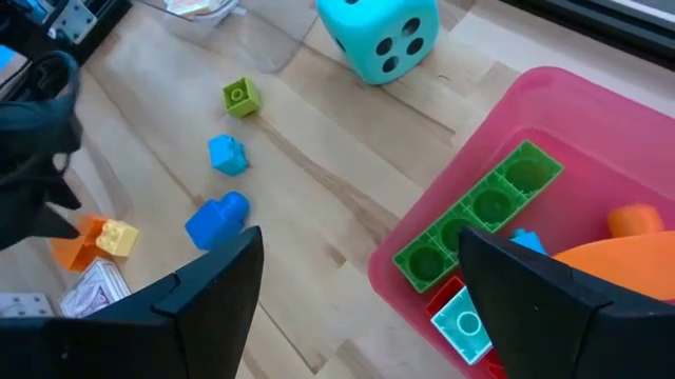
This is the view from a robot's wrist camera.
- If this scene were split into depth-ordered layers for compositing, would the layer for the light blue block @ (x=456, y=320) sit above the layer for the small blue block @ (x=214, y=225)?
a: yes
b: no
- a
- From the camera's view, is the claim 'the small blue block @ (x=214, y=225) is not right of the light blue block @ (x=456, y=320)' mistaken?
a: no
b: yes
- a
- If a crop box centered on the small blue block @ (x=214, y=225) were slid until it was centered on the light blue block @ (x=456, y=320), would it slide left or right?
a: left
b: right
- b
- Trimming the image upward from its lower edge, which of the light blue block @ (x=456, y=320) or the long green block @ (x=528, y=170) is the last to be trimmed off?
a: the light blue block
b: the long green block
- b
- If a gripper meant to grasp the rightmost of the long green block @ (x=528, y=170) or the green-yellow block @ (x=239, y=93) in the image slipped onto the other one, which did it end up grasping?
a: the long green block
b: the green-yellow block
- b
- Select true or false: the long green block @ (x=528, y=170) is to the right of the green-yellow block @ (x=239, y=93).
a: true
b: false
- a
